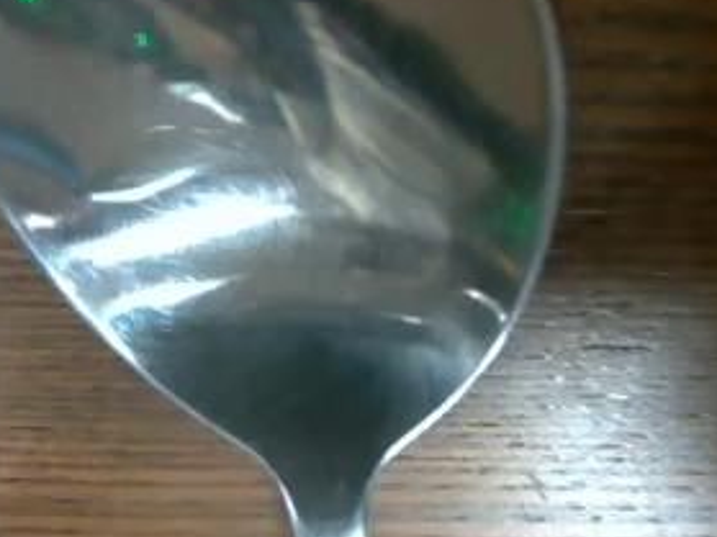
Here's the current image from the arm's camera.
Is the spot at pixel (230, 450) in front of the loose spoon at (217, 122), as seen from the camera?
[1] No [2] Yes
1
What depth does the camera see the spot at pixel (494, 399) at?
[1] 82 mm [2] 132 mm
1
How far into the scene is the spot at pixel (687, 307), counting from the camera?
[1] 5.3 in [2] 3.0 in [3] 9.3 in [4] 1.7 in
2
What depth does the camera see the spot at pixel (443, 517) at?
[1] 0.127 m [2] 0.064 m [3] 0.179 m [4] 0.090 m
4
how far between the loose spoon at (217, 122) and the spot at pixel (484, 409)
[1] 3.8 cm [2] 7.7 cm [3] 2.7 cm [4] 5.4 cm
1
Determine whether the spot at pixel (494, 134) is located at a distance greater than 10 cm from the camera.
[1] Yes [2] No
2
